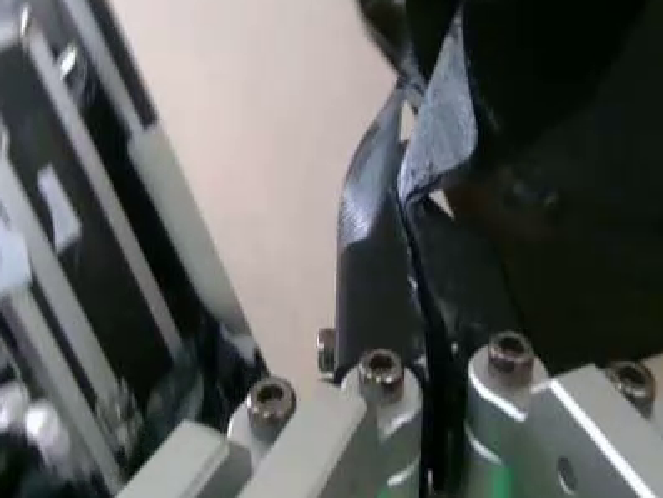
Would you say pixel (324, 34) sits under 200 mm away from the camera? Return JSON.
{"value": false}
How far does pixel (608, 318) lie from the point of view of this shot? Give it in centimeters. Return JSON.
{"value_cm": 38.5}
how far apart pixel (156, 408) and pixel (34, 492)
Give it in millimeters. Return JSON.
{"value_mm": 244}
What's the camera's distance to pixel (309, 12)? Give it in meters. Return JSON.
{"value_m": 0.522}
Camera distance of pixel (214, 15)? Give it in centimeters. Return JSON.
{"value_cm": 60.6}
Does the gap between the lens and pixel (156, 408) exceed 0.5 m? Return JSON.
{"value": true}
